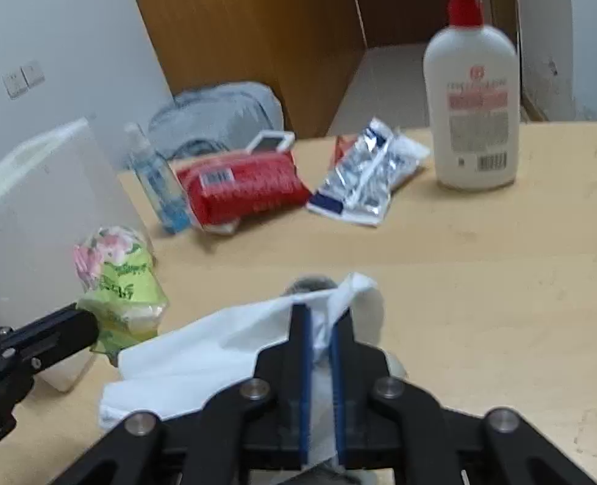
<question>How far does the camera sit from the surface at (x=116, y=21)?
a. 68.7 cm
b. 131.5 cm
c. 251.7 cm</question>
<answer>b</answer>
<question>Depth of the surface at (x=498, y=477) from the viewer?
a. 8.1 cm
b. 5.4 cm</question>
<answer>b</answer>
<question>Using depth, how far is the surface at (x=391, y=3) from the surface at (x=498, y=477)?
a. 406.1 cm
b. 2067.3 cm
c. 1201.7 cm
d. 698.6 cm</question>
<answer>a</answer>
